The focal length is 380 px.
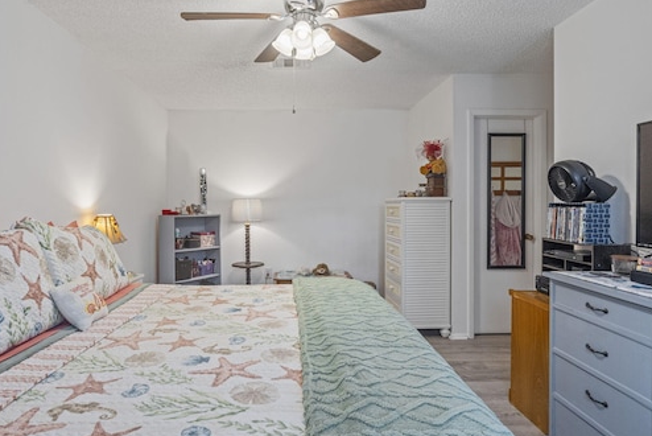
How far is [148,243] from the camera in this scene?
3.85 m

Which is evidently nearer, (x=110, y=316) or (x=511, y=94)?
(x=110, y=316)

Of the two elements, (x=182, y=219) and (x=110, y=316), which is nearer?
(x=110, y=316)

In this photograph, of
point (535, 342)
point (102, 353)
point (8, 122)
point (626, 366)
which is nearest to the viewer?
point (102, 353)

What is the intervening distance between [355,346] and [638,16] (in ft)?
7.14

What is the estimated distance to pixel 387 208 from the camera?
165 inches

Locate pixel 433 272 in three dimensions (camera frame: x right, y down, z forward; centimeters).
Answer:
(102, 52, 371)

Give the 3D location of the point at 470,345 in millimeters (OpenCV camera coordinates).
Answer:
(1283, 1142, 3500)

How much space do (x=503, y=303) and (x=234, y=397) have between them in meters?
3.43

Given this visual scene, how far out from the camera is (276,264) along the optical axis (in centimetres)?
459

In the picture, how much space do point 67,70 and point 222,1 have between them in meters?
1.19

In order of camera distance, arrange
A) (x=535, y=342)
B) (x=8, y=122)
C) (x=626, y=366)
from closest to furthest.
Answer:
1. (x=626, y=366)
2. (x=8, y=122)
3. (x=535, y=342)

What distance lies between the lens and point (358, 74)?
3.40 m

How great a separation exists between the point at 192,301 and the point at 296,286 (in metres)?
0.63

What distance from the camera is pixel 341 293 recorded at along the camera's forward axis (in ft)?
6.78

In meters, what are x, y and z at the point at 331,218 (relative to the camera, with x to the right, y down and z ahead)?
(0.06, 0.01, 4.66)

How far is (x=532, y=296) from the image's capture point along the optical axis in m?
2.35

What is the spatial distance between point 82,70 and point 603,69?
10.9 ft

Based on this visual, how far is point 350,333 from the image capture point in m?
1.42

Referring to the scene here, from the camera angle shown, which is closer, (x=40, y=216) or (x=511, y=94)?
(x=40, y=216)

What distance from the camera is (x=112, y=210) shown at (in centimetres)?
304

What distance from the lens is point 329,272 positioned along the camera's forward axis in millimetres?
4405

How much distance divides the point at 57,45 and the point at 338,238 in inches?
130
